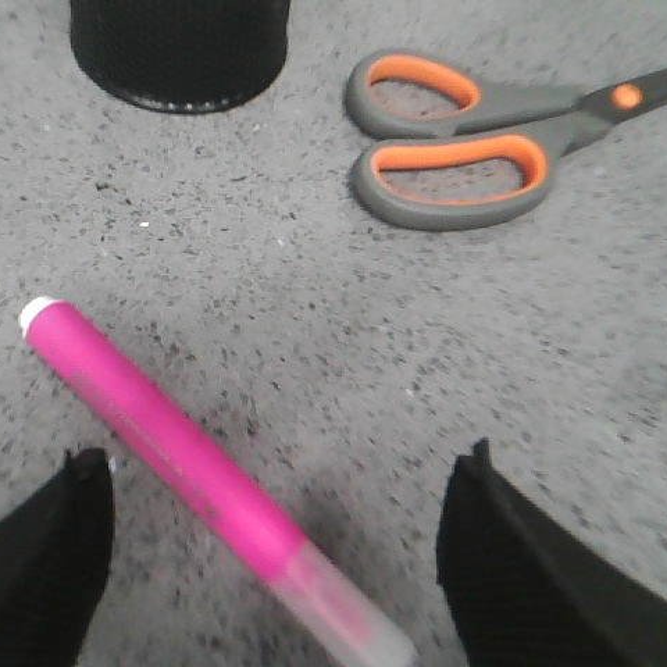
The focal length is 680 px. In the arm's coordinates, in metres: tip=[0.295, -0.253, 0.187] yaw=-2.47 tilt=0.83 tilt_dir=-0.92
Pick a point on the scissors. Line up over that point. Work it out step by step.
Scissors: pixel (527, 125)
Going straight down, the gripper lands at: (264, 546)
Gap right in the picture ≈ 0.089 m
Gap up in the picture ≈ 0.148 m
Picture right, in the arm's axes = (cos(yaw), sin(yaw)) = (cos(-2.47), sin(-2.47)) = (-0.783, -0.622)
Picture up, in the arm's axes = (-sin(yaw), cos(yaw)) = (0.622, -0.783)
Move = gap right * picture right + gap up * picture up = 0.089 * (-0.783, -0.622) + 0.148 * (0.622, -0.783) = (0.022, -0.171) m
Goal = tip + move = (0.295, -0.253) + (0.022, -0.171) = (0.317, -0.424) m
Length of the move = sqrt(0.022^2 + (-0.171)^2) = 0.172 m
Lined up to begin with (within 0.02 m)? 0.172 >= 0.02, so no
